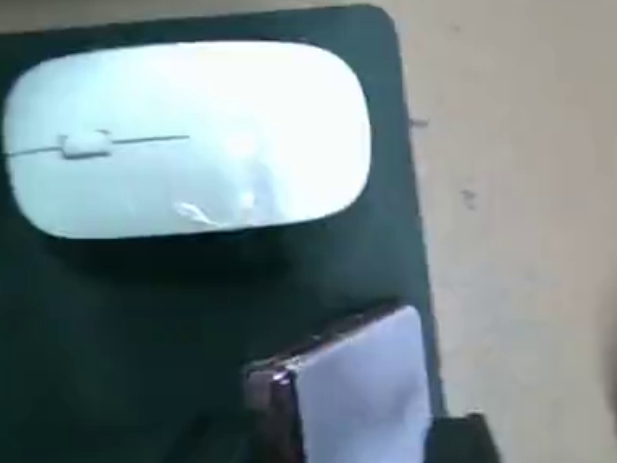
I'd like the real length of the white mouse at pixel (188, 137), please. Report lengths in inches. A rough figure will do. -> about 4 in
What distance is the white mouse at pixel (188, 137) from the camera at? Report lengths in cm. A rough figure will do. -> about 19 cm
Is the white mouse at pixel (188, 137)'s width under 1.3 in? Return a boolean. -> false
